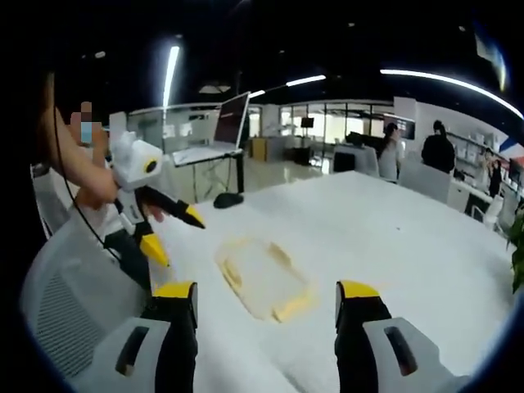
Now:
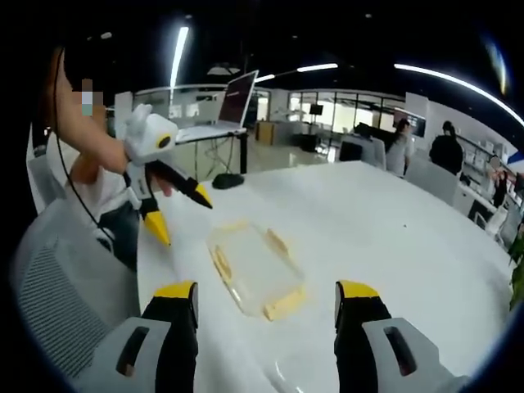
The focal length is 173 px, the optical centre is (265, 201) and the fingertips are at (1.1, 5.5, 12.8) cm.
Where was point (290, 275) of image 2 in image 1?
[294, 282]
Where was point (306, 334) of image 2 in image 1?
[313, 332]
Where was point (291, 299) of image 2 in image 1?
[298, 303]
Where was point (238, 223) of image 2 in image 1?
[242, 239]
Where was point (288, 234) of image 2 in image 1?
[289, 245]
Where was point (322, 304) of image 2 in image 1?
[325, 305]
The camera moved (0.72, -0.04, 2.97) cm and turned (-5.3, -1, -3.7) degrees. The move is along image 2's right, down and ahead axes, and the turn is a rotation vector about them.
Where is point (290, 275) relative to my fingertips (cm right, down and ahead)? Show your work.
In image 1: (294, 282)
Lens distortion: too large to triangulate
Estimated depth ≈ 24.8 cm
Right of the camera ≈ 3.9 cm
Down from the camera ≈ 11.4 cm
From the fingertips = (right, down, depth) − fingertips = (3.9, 11.4, 24.8) − (1.1, 5.5, 12.8) = (2.8, 5.9, 12.0) cm
Between the fingers? no
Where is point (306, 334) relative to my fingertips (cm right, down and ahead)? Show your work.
In image 1: (313, 332)
Lens distortion: large, but it has little effect on this depth
Without the rotation = (313, 332) rotated by (5.3, 1, 3.7) degrees = (306, 312)
Shift in y = 312 − 334 = -22 px
Pixels from centre = 312 − 201 = 111 px
Depth = (focal length × move down − pixels from centre × move ahead) / shift = (173 × (-0.04) − 111 × 2.97) / (-22) = (-6.92 − 329.67) / (-22) = -336.59 / (-22) = 15.3 cm
Right of the camera ≈ 4.8 cm
Down from the camera ≈ 15.4 cm
From the fingertips = (right, down, depth) − fingertips = (4.8, 15.4, 15.3) − (1.1, 5.5, 12.8) = (3.7, 9.9, 2.5) cm
Between the fingers? no
